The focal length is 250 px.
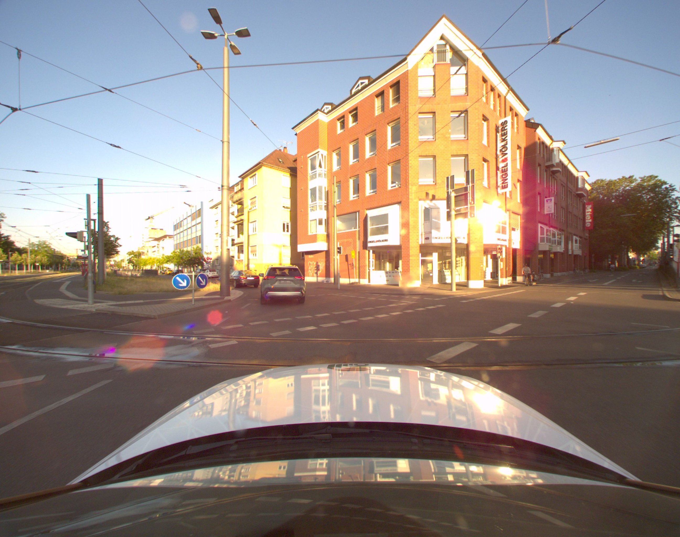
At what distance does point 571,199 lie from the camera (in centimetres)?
3964

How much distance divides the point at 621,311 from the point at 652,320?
162 cm

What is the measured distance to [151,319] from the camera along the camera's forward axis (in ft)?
24.1

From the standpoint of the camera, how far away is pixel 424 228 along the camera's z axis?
62.2 ft

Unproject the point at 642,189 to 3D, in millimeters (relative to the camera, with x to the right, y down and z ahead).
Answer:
(60259, -15580, 51518)

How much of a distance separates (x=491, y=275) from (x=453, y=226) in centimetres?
1622

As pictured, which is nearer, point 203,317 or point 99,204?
point 203,317

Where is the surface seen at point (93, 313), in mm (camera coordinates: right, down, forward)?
(-8230, 1504, 8322)

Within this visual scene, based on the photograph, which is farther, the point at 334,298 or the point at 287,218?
the point at 287,218

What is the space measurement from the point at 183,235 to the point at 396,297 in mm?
83199

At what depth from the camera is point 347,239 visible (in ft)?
78.6

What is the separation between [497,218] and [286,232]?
25.6 metres

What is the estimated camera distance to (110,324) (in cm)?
692

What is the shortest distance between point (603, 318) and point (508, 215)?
18671 mm

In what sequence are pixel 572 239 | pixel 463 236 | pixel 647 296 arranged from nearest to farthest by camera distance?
pixel 647 296, pixel 463 236, pixel 572 239

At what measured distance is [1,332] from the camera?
6.03m

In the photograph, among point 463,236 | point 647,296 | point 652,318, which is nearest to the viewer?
point 652,318

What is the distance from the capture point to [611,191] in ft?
170

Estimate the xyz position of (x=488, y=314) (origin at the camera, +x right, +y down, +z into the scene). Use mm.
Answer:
(4527, 1478, 8030)

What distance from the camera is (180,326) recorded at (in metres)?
6.67

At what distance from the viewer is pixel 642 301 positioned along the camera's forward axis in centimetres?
1022

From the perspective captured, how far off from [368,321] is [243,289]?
593 inches

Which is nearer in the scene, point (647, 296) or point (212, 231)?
point (647, 296)
